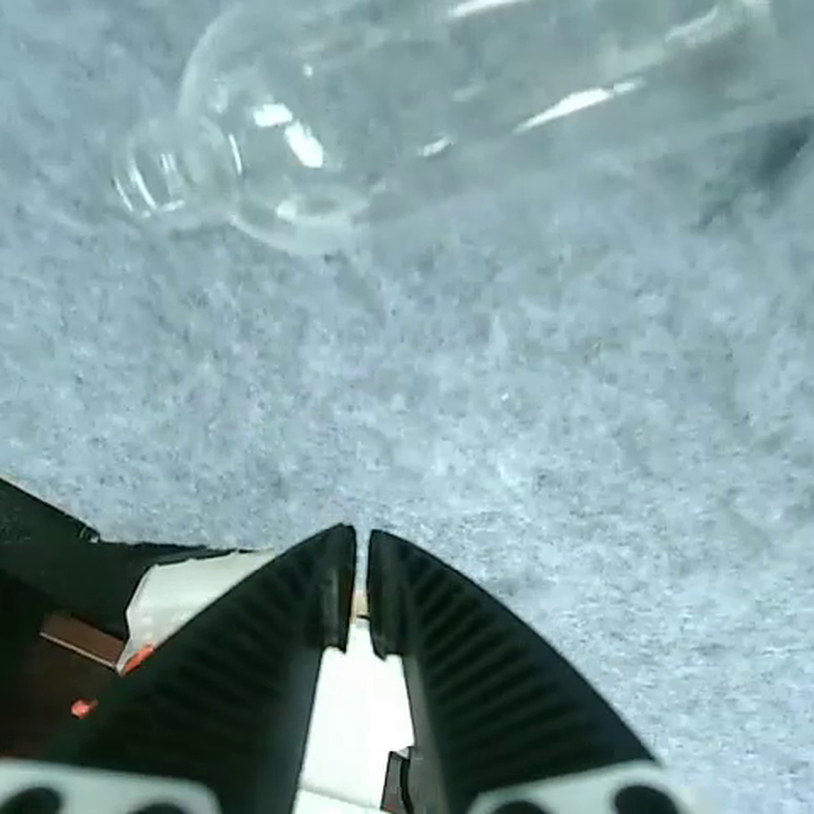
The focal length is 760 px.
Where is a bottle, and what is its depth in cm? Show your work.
Position in the image: (326, 122)
Edges: (138, 126), (750, 126)
Apparent span = 750 - 138 = 612 px
Physical span ≈ 11.3 cm
Distance = focal length · physical span / apparent span = 760 · 11.3 / 612 = 14.0 cm
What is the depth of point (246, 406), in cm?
18.8
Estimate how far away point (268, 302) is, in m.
0.169
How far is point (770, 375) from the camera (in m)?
0.165
